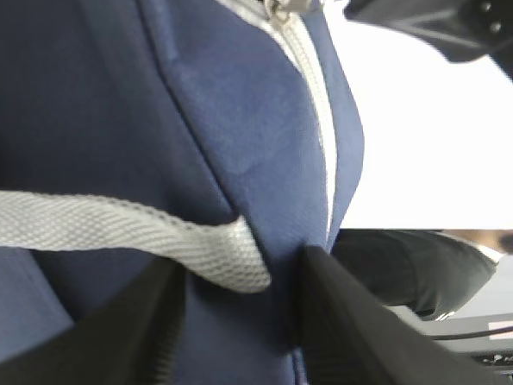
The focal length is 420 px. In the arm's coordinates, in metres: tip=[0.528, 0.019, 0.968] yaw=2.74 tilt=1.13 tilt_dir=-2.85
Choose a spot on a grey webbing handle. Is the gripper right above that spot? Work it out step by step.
Grey webbing handle: at (126, 230)
Where the gripper would land: (247, 302)
Gap right in the picture: about -0.033 m
Gap up in the picture: about 0.017 m
Picture right, in the arm's axes = (cos(yaw), sin(yaw)) = (cos(2.74), sin(2.74)) = (-0.920, 0.391)
Picture up, in the arm's axes = (-sin(yaw), cos(yaw)) = (-0.391, -0.920)
Move = gap right * picture right + gap up * picture up = -0.033 * (-0.920, 0.391) + 0.017 * (-0.391, -0.920) = (0.024, -0.029) m
Goal = tip + move = (0.528, 0.019) + (0.024, -0.029) = (0.552, -0.010) m
Distance to move = sqrt(0.024^2 + (-0.029)^2) = 0.038 m
Lined up (within 0.02 m)? 0.038 >= 0.02, so no
